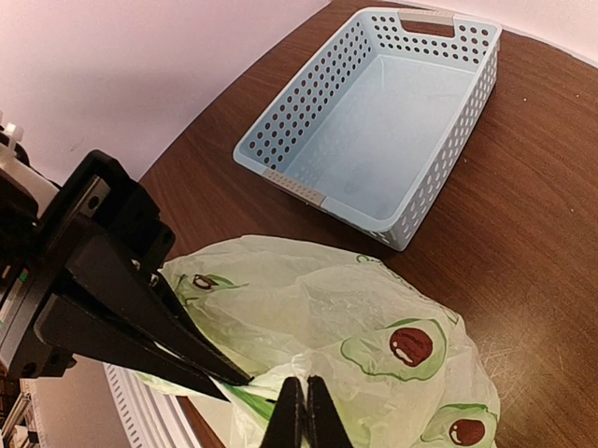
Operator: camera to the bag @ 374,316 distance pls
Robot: 159 mm
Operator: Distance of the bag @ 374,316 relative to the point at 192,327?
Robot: 91 mm
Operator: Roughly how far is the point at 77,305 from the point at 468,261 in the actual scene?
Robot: 292 mm
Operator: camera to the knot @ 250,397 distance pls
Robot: 102 mm
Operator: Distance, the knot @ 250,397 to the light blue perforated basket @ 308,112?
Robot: 364 mm
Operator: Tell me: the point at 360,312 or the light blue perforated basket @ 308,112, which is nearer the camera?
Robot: the point at 360,312
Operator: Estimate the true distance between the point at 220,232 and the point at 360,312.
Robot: 297 mm
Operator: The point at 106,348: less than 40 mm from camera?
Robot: no
